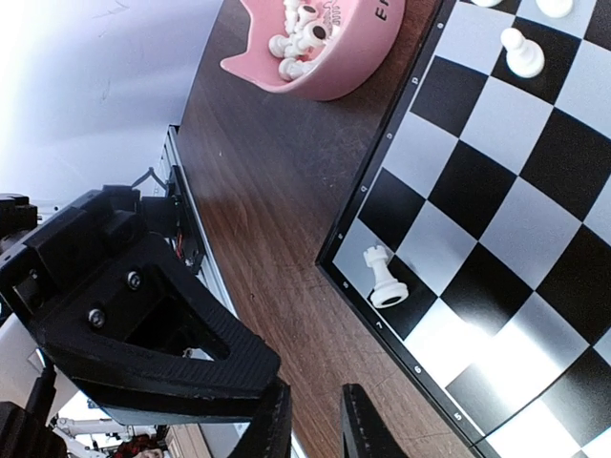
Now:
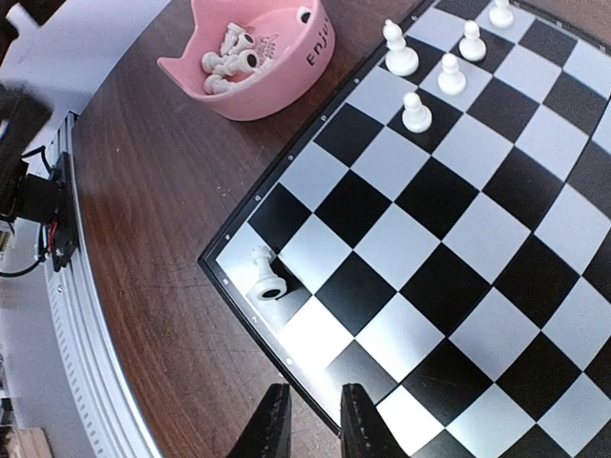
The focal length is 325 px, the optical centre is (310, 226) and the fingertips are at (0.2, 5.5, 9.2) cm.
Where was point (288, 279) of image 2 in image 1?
[409, 282]
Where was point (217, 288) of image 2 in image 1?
[338, 292]
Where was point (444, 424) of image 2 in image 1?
[581, 444]
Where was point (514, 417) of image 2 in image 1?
out of view
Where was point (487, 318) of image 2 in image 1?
out of view
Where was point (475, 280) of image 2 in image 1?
out of view
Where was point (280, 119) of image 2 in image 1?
[370, 89]
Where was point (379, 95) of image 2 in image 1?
[472, 39]
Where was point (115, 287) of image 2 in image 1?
[245, 291]
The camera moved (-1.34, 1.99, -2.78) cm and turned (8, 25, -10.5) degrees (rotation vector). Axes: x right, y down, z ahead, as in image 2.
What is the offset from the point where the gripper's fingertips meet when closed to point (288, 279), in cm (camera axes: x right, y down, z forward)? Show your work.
In image 1: (409, 282)
Lens distortion: small
Without the rotation = (409, 282) rotated by (-8, -25, 10.5) degrees = (249, 333)
Disparity in y = 333 - 279 = 54 px
Pixels from centre = 333 - 226 = 107 px
Depth = (focal length × move down - pixels from centre × move ahead) / disparity = (325 × 1.99 - 107 × (-2.78)) / 54 = (646.75 - (-297.46)) / 54 = 944.21 / 54 = 17.5 cm
Right of the camera = (x - centre x) × depth / focal length = (288 - 310) × 17.5 / 325 = -1.2 cm
Down from the camera = (y - centre y) × depth / focal length = (279 - 226) × 17.5 / 325 = 2.9 cm
From the fingertips = (right, down, depth) - fingertips = (-1.2, 2.9, 17.5) - (0.2, 5.5, 9.2) = (-1.4, -2.6, 8.3) cm
Between the fingers? no
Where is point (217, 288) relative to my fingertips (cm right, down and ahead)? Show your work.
In image 1: (338, 292)
Lens distortion: small
Without the rotation = (338, 292) rotated by (-8, -25, 10.5) degrees = (171, 338)
Disparity in y = 338 - 288 = 50 px
Pixels from centre = 338 - 226 = 112 px
Depth = (focal length × move down - pixels from centre × move ahead) / disparity = (325 × 1.99 - 112 × (-2.78)) / 50 = (646.75 - (-311.36)) / 50 = 958.11 / 50 = 19.2 cm
Right of the camera ≈ -5.7 cm
Down from the camera ≈ 3.8 cm
From the fingertips = (right, down, depth) - fingertips = (-5.7, 3.8, 19.2) - (0.2, 5.5, 9.2) = (-5.9, -1.7, 10.0) cm
Between the fingers? no
